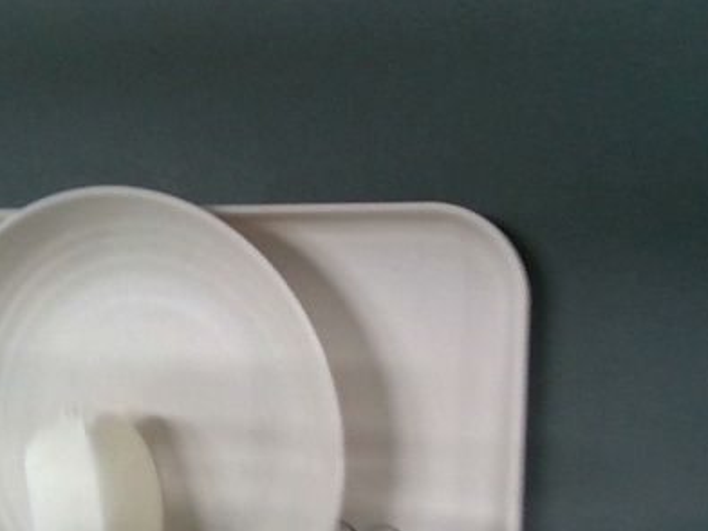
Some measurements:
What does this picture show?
It shows a pale round dish holding an off-white object, set on a light-coloured tray on a dark surface.

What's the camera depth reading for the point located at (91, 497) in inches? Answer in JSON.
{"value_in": 11.4}

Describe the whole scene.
A round, pale dish sits on a whitish tray with rounded corners, and a smooth off-white object rests in the dish. The tray lies on a plain dark grey-green surface. The left and bottom parts of the arrangement are cut off by the edges of the photo.

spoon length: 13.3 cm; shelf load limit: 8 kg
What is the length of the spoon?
The spoon is 13.3 cm long.

